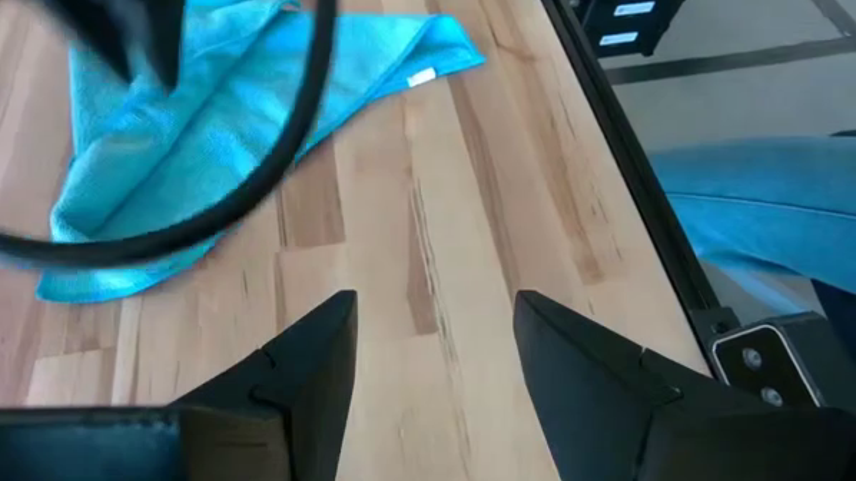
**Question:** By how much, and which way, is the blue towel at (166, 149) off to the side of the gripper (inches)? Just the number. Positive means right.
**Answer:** -6.5

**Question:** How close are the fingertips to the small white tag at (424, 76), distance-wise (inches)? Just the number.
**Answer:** 10.4

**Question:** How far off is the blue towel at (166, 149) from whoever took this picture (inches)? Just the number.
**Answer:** 12.0

